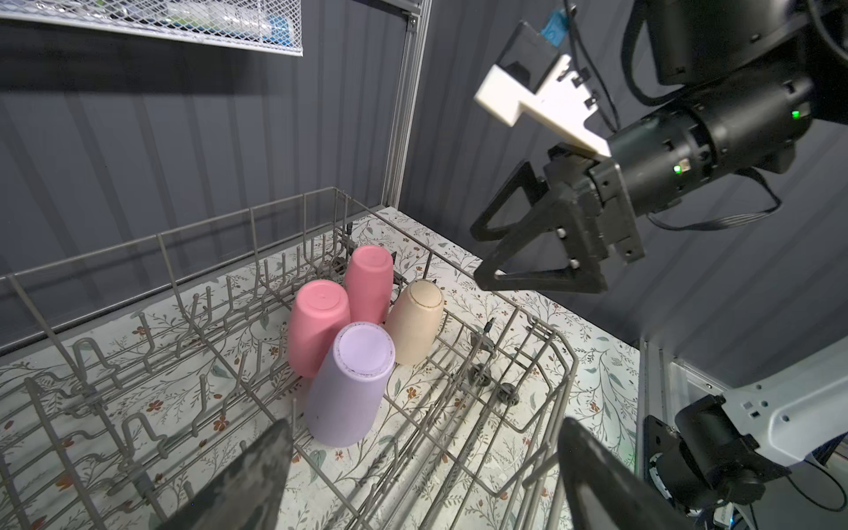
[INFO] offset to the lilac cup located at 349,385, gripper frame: 6.6 cm left / 12.5 cm down / 13.6 cm forward
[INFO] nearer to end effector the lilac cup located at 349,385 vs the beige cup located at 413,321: lilac cup
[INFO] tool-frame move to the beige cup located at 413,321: 1.0 cm left / 14.7 cm down / 25.5 cm forward
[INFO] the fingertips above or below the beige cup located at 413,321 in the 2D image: below
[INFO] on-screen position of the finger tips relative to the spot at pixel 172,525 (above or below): above
